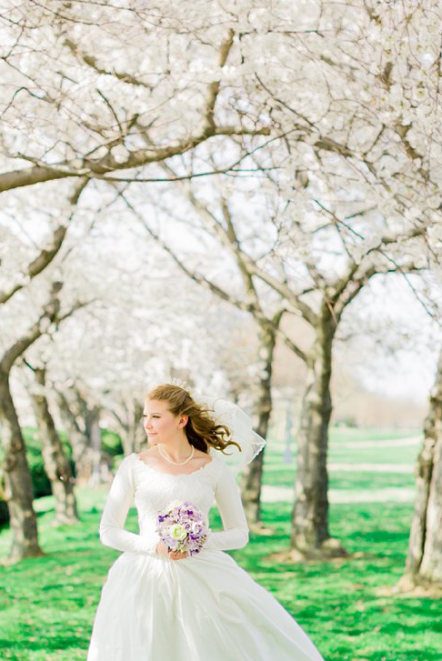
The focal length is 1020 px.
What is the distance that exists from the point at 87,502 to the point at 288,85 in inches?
888

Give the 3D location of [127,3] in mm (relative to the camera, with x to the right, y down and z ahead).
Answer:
(-729, -2557, 8045)

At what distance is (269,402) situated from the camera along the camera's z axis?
19836 mm

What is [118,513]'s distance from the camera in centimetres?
619

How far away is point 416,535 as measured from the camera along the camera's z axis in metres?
13.2

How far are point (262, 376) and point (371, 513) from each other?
7913 millimetres

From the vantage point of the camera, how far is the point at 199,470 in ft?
20.7

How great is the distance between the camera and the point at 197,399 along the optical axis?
261 inches

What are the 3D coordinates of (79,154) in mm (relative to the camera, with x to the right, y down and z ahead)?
(-1294, -1613, 9373)

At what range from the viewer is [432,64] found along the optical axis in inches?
284

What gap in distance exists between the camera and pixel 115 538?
6111mm

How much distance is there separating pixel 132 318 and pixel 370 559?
1343 cm

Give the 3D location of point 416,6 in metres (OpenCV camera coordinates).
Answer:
(1.34, -2.22, 7.10)

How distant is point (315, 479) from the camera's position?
54.3 feet

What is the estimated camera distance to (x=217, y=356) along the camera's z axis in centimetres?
3377

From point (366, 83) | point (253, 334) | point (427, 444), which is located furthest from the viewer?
point (253, 334)

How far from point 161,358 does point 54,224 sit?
1458 centimetres

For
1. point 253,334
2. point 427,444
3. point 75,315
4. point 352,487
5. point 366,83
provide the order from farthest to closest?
point 253,334 > point 352,487 > point 75,315 > point 427,444 > point 366,83

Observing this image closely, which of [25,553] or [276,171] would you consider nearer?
[276,171]

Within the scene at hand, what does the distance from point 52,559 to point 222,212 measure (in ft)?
22.3

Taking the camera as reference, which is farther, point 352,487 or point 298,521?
point 352,487

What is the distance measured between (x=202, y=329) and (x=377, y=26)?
889 inches
